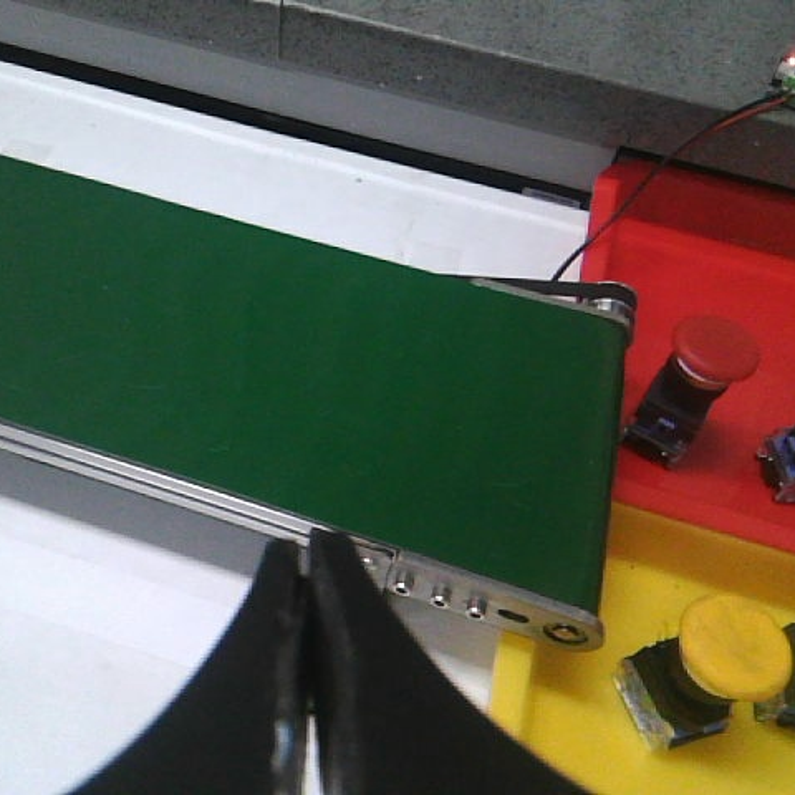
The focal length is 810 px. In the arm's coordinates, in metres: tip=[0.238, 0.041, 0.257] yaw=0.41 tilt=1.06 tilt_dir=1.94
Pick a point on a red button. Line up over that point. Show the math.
Red button: pixel (691, 380)
Going straight down, the gripper lands: below the picture
Offset right in the picture ≈ 0.184 m
Offset up in the picture ≈ 0.187 m
Picture right, in the arm's axes = (cos(yaw), sin(yaw)) = (cos(0.41), sin(0.41)) = (0.917, 0.399)
Picture up, in the arm's axes = (-sin(yaw), cos(yaw)) = (-0.399, 0.917)
Move = offset right × picture right + offset up × picture up = 0.184 × (0.917, 0.399) + 0.187 × (-0.399, 0.917) = (0.094, 0.245) m
Target = tip + move = (0.238, 0.041) + (0.094, 0.245) = (0.332, 0.286) m
Distance to move = √(0.094² + 0.245²) = 0.262 m
Lined up already (within 0.02 m)? 0.262 ≥ 0.02, so no
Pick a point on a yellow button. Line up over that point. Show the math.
Yellow button: pixel (713, 656)
Going straight down, the gripper lands: below the picture
Offset right in the picture ≈ 0.147 m
Offset up in the picture ≈ 0.058 m
Picture right, in the arm's axes = (cos(yaw), sin(yaw)) = (cos(0.41), sin(0.41)) = (0.917, 0.399)
Picture up, in the arm's axes = (-sin(yaw), cos(yaw)) = (-0.399, 0.917)
Move = offset right × picture right + offset up × picture up = 0.147 × (0.917, 0.399) + 0.058 × (-0.399, 0.917) = (0.112, 0.112) m
Target = tip + move = (0.238, 0.041) + (0.112, 0.112) = (0.350, 0.153) m
Distance to move = √(0.112² + 0.112²) = 0.158 m
Lined up already (within 0.02 m)? 0.158 ≥ 0.02, so no
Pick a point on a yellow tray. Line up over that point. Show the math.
Yellow tray: pixel (704, 747)
Going straight down, the gripper lands: below the picture
Offset right in the picture ≈ 0.175 m
Offset up in the picture ≈ 0.049 m
Picture right, in the arm's axes = (cos(yaw), sin(yaw)) = (cos(0.41), sin(0.41)) = (0.917, 0.399)
Picture up, in the arm's axes = (-sin(yaw), cos(yaw)) = (-0.399, 0.917)
Move = offset right × picture right + offset up × picture up = 0.175 × (0.917, 0.399) + 0.049 × (-0.399, 0.917) = (0.141, 0.115) m
Target = tip + move = (0.238, 0.041) + (0.141, 0.115) = (0.379, 0.156) m
Distance to move = √(0.141² + 0.115²) = 0.182 m
Lined up already (within 0.02 m)? 0.182 ≥ 0.02, so no
